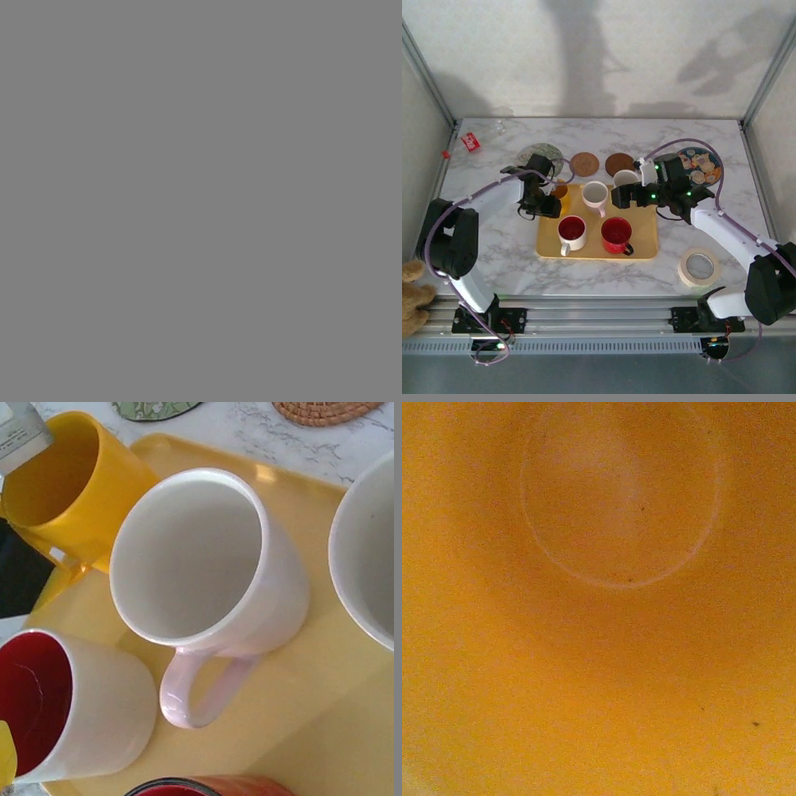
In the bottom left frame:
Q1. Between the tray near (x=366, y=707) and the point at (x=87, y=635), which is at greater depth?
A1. point at (x=87, y=635)

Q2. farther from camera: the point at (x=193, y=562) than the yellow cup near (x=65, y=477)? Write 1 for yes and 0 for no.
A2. 0

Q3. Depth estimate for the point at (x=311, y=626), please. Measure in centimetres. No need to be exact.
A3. 25

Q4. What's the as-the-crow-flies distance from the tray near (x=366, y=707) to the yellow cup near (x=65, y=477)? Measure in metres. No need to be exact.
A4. 0.24

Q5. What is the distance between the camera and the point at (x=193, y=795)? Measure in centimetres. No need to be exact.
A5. 23

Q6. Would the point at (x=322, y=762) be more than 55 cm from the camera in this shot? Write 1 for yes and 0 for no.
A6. 0

